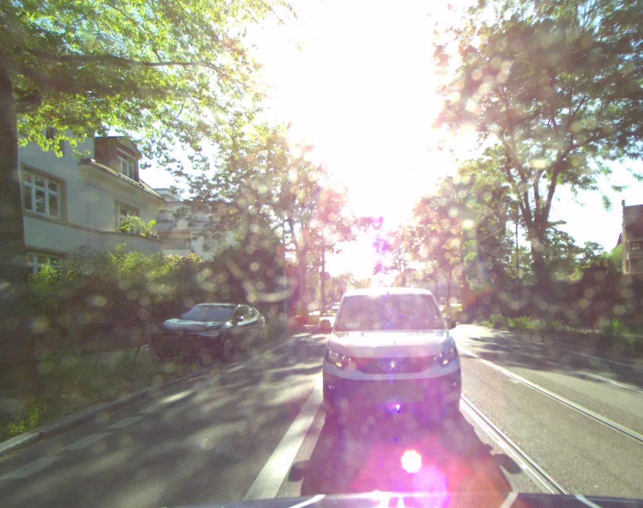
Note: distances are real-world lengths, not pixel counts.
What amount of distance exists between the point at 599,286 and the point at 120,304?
1937cm

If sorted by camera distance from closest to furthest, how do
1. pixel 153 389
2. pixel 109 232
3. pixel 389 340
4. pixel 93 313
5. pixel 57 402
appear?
pixel 389 340
pixel 57 402
pixel 153 389
pixel 93 313
pixel 109 232

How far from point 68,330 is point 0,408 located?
6141mm

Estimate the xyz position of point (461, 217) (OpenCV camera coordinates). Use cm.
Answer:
(973, -252, 2482)

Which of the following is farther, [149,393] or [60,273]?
[60,273]

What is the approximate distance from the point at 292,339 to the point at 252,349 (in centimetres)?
450

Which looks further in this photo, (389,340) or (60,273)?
(60,273)

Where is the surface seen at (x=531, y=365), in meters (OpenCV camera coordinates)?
(5.35, 2.79, 8.48)

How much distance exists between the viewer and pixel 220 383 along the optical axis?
8.55 m

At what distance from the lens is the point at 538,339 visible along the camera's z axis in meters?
13.3

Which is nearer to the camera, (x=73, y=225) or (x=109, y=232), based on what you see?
(x=73, y=225)

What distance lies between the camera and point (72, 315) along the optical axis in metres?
11.7

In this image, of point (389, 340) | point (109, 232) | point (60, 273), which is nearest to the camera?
point (389, 340)

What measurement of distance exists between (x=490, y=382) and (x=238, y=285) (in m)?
23.9

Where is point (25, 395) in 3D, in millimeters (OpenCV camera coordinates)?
(-4124, 2074, 5979)

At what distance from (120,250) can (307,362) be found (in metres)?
14.4

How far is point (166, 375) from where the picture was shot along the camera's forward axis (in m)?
8.07

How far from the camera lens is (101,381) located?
7571mm

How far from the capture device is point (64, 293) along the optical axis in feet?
39.2

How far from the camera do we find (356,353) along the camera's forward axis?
447cm

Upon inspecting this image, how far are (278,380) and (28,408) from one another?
4026mm

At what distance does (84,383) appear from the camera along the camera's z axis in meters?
6.93

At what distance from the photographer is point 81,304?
12.2 m
